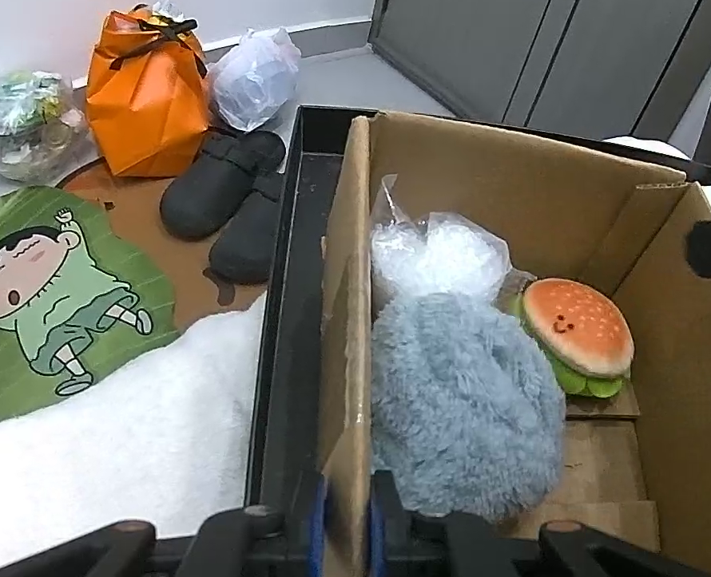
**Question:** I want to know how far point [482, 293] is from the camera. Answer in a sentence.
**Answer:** The distance from the camera to point [482, 293] comes out to 225 millimeters.

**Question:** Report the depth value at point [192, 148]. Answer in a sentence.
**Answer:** From the viewpoint of this photo, point [192, 148] is 971 millimeters away.

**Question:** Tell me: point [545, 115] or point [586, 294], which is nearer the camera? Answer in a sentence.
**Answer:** The nearer to the camera, of point [545, 115] and point [586, 294], is point [586, 294].

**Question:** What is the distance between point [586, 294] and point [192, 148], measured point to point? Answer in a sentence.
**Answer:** The 3D distance between point [586, 294] and point [192, 148] comes to 841 millimeters.

